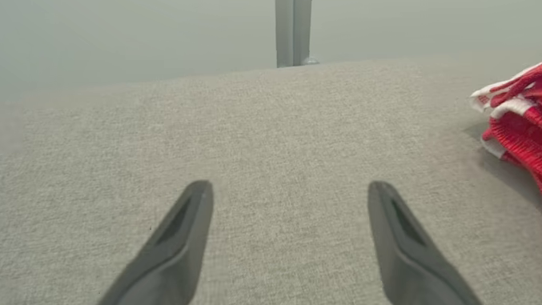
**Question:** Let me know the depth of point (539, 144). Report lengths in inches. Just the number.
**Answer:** 8.7

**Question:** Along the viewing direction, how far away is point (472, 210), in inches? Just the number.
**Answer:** 8.6

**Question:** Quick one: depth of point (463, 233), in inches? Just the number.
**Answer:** 8.1

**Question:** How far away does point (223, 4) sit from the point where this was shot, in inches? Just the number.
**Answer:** 26.5

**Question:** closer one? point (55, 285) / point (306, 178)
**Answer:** point (55, 285)

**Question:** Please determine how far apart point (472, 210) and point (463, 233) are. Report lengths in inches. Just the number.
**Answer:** 0.8

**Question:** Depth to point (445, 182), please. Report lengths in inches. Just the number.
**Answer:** 9.4

